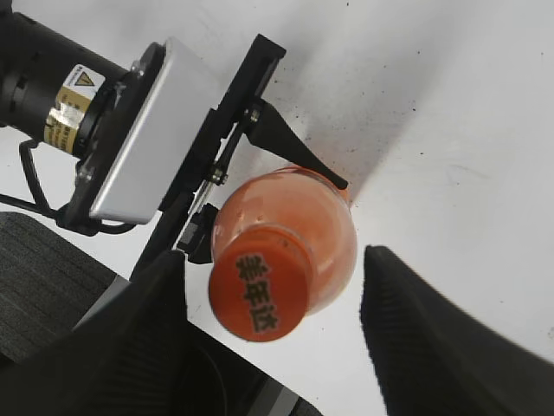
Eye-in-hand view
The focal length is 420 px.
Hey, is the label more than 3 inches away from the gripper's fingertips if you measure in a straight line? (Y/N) Y.
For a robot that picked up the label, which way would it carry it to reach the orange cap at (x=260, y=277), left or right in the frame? right
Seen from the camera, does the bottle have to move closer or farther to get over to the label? farther
